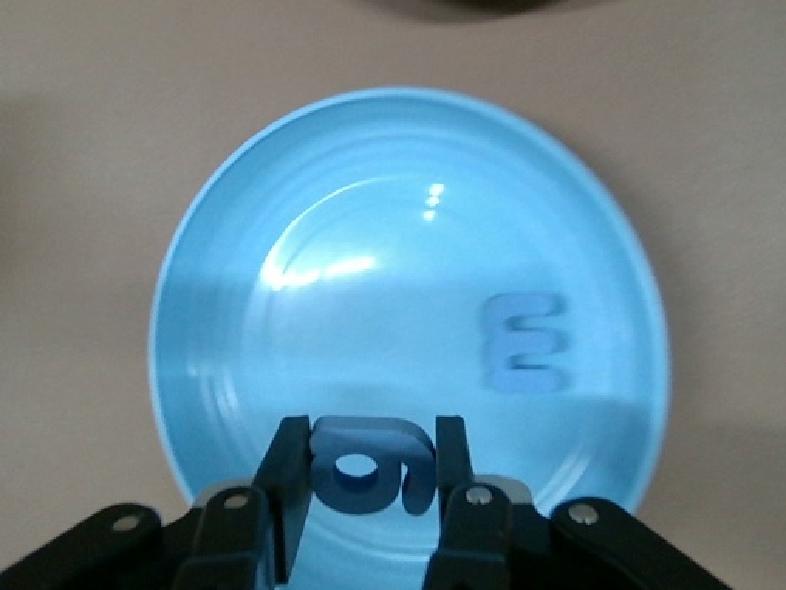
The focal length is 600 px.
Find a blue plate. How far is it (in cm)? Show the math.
Position in the image: (403, 256)
Edge pixels: (158, 287), (659, 307)
Size in the image = sqrt((659 - 158)**2 + (307 - 287)**2) = 501 px
Physical size ~ 19.2 cm
Depth = focal length * physical size / size in the image = 600 * 19.2 / 501 = 23.0 cm
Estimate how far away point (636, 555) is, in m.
0.097
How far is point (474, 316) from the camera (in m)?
0.233
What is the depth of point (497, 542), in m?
0.100
